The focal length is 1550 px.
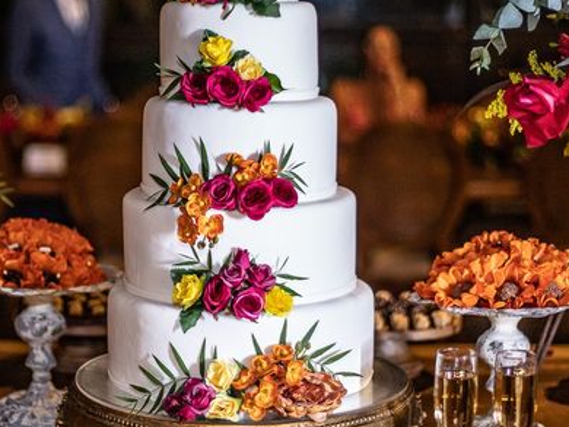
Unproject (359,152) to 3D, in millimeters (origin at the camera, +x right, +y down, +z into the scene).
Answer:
(283, -231, 5850)

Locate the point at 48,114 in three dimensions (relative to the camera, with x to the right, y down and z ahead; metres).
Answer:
(-1.15, -0.48, 7.51)

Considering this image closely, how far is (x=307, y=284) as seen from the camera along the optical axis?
3132 millimetres

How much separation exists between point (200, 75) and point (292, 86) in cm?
19

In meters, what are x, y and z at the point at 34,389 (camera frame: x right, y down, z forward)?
(-0.58, 0.41, 3.57)

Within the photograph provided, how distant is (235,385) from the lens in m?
3.03

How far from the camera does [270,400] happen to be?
118 inches

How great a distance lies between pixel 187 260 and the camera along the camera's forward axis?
3.11 metres

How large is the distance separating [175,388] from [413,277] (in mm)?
2986

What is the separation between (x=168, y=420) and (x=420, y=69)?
6.76m

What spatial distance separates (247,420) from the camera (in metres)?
3.02

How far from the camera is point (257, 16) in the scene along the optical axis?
3088mm

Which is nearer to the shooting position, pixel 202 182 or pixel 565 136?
pixel 202 182

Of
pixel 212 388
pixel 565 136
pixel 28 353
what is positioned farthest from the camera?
pixel 565 136

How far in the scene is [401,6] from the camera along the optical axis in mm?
9687

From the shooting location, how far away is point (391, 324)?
3874 millimetres

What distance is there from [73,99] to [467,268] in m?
5.68

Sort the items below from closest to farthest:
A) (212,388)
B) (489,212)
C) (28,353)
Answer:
(212,388) → (28,353) → (489,212)

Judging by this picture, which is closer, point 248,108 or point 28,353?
point 248,108

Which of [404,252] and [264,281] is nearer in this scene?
[264,281]

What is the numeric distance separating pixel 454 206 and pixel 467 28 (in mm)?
3350

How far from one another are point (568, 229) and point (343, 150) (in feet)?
3.38

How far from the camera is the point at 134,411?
3.05 m
